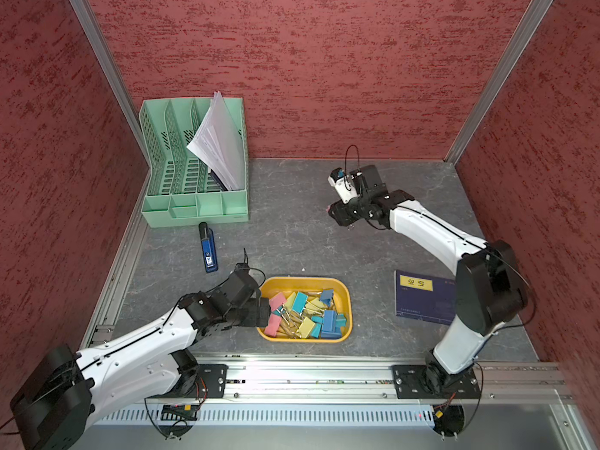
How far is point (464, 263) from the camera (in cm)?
47.5
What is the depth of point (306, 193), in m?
1.14
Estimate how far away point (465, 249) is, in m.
0.51
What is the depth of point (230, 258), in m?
0.97
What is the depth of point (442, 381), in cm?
66.5
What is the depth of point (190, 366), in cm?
66.1
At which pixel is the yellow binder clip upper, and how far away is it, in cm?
(304, 329), 80.4 cm
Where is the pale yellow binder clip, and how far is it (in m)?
(314, 307), 0.847 m
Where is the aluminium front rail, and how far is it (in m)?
(360, 381), 0.769 m
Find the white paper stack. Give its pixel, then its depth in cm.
(218, 141), 95.6 cm
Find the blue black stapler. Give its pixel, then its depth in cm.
(207, 237), 97.8 cm
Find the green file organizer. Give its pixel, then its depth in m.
(178, 179), 1.111 m
